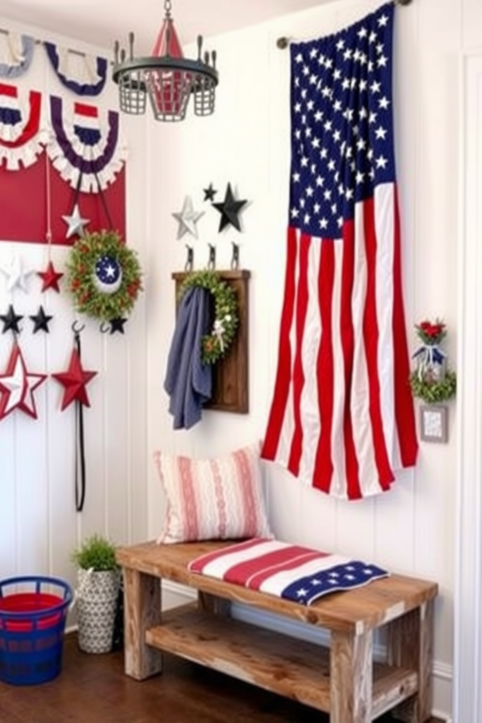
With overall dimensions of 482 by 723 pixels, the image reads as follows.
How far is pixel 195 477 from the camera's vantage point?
367 centimetres

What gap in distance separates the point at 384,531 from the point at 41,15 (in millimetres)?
2560

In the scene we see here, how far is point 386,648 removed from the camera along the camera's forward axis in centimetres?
334

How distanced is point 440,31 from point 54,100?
172 centimetres

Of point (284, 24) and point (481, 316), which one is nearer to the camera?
point (481, 316)

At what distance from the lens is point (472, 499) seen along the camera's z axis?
120 inches

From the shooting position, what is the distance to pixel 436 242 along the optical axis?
3.17m

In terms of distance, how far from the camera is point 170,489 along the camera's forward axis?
12.0ft

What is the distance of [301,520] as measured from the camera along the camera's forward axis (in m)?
3.67

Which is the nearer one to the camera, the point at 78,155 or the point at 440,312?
the point at 440,312

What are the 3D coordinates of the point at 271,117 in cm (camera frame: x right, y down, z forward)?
(13, -106, 371)

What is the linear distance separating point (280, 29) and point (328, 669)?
2615 mm

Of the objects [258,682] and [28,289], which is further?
[28,289]

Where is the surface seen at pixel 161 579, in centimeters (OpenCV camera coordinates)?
(-35, 95, 371)

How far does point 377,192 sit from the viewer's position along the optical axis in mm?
3236

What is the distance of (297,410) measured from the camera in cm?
357

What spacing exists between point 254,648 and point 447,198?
1864 mm

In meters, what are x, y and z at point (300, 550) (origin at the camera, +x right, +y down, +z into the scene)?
(0.24, 0.76, 3.43)

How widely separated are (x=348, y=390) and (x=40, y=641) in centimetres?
159

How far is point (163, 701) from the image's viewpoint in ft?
10.9

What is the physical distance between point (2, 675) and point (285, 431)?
153 centimetres
